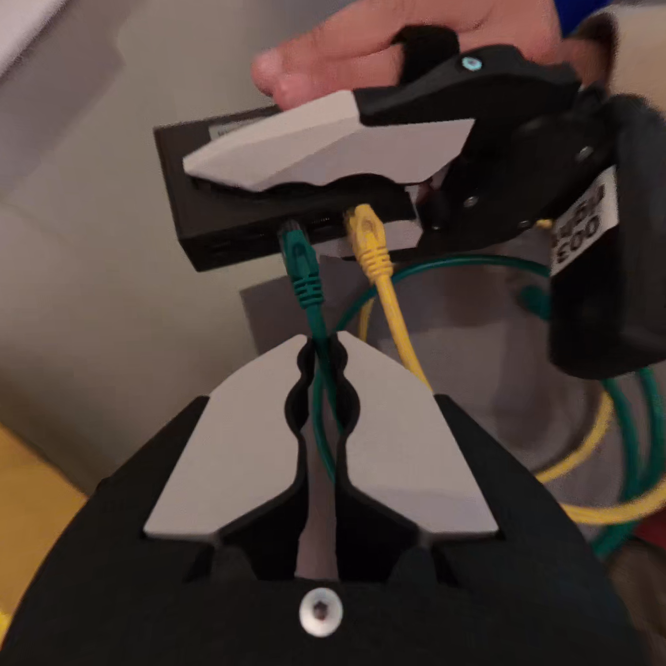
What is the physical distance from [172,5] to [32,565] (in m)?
0.362

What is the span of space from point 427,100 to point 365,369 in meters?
0.086

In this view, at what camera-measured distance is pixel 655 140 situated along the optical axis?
0.148 metres

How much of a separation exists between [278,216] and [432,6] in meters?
0.089

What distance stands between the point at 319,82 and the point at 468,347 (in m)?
0.173

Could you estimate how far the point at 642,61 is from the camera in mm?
194

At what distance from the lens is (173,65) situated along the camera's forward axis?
27.1 centimetres

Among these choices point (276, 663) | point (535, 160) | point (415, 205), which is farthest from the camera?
point (415, 205)

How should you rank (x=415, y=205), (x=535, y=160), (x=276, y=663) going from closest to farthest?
1. (x=276, y=663)
2. (x=535, y=160)
3. (x=415, y=205)

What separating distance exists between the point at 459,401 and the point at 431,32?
186 millimetres

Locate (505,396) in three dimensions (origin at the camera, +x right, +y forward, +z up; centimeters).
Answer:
(11.3, 23.4, -4.3)

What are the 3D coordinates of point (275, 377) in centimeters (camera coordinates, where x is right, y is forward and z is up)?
(-1.7, 10.0, -1.3)

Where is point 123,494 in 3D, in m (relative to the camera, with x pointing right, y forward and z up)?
(-0.041, 0.066, -0.032)

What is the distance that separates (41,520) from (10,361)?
0.392ft

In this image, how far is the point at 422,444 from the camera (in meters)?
0.079

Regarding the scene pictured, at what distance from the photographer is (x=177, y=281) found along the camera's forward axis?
0.806 feet

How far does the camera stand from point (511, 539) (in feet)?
0.194

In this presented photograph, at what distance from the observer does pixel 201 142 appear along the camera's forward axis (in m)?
0.146

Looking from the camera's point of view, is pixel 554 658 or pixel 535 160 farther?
pixel 535 160

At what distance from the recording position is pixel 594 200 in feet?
0.496

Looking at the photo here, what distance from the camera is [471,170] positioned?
0.497ft
